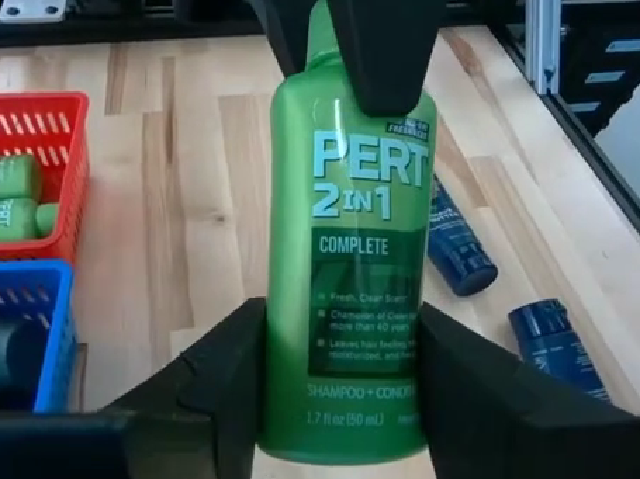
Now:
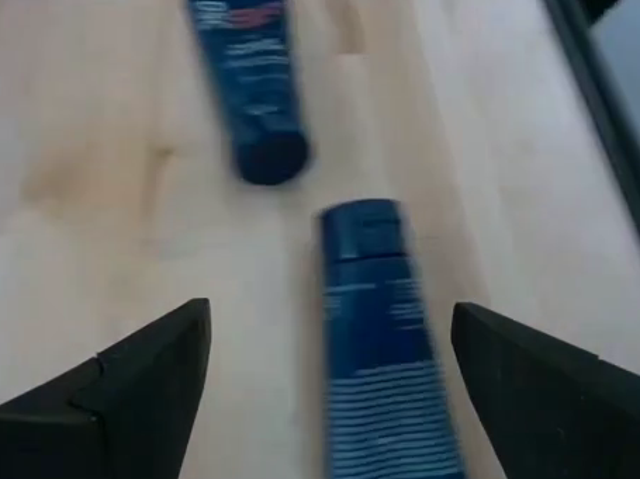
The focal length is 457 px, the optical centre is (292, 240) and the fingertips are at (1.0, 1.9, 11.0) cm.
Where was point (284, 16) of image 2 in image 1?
[444, 190]
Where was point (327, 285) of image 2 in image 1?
[531, 351]
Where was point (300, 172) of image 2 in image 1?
[488, 286]
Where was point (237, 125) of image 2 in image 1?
[455, 265]
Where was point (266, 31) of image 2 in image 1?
[441, 203]
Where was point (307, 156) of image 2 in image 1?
[495, 277]
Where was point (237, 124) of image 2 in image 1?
[454, 264]
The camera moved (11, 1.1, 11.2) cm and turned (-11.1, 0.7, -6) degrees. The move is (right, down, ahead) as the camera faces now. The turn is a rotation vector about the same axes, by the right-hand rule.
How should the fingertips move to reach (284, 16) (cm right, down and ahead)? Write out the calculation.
In image 1: (444, 190)
Lens distortion: small
With the camera's turn undone = (444, 190) rotated by (11.1, -0.7, 6) degrees = (453, 115)
Parallax in x = 453 - 284 = 169 px
Pixels from centre = 453 - 292 = 161 px
Depth = (focal length * move right - pixels from centre * move ahead) / parallax = (457 * 11 - 161 * 11.2) / 169 = (5027 - 1803.2) / 169 = 3223.8 / 169 = 19.1 cm
Right of the camera = (x - centre x) * depth / focal length = (284 - 292) * 19.1 / 457 = -0.3 cm
Down from the camera = (y - centre y) * depth / focal length = (16 - 240) * 19.1 / 457 = -9.4 cm
Offset = (right, down, depth) - fingertips = (-0.3, -9.4, 19.1) - (1.0, 1.9, 11.0) = (-1.3, -11.3, 8.1) cm
Between the fingers? no
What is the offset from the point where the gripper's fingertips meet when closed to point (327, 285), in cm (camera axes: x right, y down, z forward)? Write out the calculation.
In image 1: (531, 351)
Lens distortion: small
With the camera's turn undone = (531, 351) rotated by (11.1, -0.7, 6) degrees = (509, 283)
Parallax in x = 509 - 327 = 182 px
Pixels from centre = 509 - 292 = 217 px
Depth = (focal length * move right - pixels from centre * move ahead) / parallax = (457 * 11 - 217 * 11.2) / 182 = (5027 - 2430.4) / 182 = 2596.6 / 182 = 14.3 cm
Right of the camera = (x - centre x) * depth / focal length = (327 - 292) * 14.3 / 457 = 1.1 cm
Down from the camera = (y - centre y) * depth / focal length = (285 - 240) * 14.3 / 457 = 1.4 cm
Offset = (right, down, depth) - fingertips = (1.1, 1.4, 14.3) - (1.0, 1.9, 11.0) = (0.1, -0.5, 3.3) cm
Between the fingers? no
